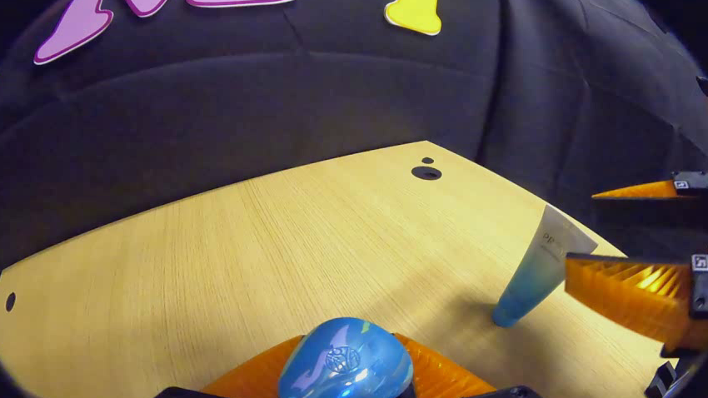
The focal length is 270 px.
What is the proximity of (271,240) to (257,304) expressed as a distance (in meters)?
0.101

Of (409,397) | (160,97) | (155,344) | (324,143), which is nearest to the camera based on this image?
(409,397)

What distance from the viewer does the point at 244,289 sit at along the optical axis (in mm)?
242

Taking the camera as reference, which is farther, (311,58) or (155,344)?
(311,58)

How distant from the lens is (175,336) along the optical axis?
178mm

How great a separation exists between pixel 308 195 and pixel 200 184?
6.89 inches

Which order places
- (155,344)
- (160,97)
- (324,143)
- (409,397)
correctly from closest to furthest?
(409,397) → (155,344) → (160,97) → (324,143)

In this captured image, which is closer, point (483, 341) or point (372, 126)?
point (483, 341)

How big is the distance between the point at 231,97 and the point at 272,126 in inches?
3.25

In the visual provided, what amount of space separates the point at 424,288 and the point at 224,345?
0.208 metres

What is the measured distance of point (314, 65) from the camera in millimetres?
341

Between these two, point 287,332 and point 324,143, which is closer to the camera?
point 287,332

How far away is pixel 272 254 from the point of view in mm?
289

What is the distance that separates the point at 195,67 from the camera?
251 millimetres

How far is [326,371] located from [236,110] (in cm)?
35.8

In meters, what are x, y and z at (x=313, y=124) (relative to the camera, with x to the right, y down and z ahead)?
(-0.064, -0.137, 0.411)

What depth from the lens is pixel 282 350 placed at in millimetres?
107

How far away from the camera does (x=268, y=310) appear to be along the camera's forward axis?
22.2 centimetres

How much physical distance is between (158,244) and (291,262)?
0.195 m

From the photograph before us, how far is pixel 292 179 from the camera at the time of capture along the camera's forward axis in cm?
43.7

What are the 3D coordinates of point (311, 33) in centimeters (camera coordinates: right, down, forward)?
(-5.7, -26.4, 30.2)

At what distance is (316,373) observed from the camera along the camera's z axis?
7.3cm

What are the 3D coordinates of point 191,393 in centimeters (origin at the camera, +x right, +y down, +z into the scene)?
(-5.7, 7.5, 5.5)
